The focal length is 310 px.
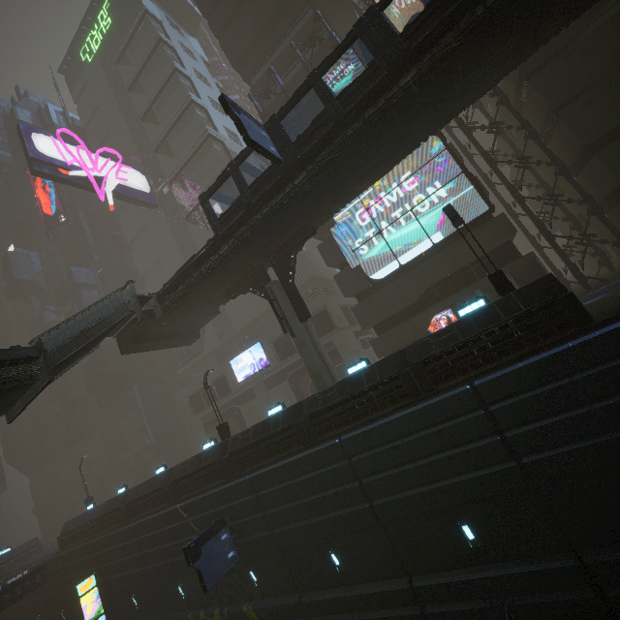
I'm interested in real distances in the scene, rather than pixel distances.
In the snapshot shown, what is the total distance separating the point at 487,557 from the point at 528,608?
5.39 feet

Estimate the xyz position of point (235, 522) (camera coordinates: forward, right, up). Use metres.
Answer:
(16.77, -4.01, -11.50)

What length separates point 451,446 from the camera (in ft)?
37.6

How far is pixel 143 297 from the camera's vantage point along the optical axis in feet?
64.0

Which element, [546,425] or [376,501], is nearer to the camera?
[546,425]

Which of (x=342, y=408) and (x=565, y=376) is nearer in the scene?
(x=565, y=376)

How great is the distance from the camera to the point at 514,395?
10633mm

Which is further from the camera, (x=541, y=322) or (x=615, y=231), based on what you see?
(x=615, y=231)

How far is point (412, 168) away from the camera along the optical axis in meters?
22.0

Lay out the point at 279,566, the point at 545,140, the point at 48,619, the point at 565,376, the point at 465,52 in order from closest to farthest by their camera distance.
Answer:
the point at 565,376 < the point at 465,52 < the point at 279,566 < the point at 545,140 < the point at 48,619

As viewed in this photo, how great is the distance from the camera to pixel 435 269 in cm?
2159

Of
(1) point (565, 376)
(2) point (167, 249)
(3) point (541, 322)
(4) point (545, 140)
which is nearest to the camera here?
(1) point (565, 376)

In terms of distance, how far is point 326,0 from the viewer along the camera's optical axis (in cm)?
2989

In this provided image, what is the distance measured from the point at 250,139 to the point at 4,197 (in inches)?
2957

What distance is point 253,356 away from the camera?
1379 inches

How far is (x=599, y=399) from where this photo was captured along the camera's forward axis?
9.57 metres

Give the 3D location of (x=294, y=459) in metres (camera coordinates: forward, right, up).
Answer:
(14.79, -0.72, -7.14)

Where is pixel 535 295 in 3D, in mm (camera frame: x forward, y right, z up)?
(10805, 7850, 490)

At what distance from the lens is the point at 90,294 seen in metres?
48.8

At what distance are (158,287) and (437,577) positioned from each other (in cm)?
4315

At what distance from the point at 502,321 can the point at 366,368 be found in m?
5.74

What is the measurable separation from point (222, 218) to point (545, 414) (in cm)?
1711

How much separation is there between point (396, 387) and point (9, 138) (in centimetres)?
8084
